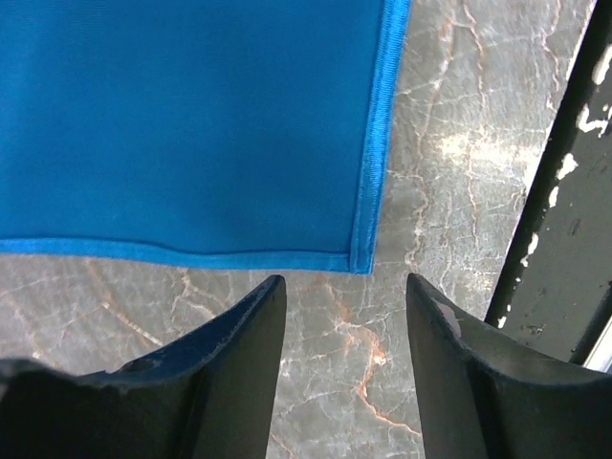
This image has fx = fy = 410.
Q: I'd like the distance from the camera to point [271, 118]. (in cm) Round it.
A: 14 centimeters
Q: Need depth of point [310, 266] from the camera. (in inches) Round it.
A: 7 inches
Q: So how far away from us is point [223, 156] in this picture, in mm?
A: 150 millimeters
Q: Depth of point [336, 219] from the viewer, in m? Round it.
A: 0.16 meters
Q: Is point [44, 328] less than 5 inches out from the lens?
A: no
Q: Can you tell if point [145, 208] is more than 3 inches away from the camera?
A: yes
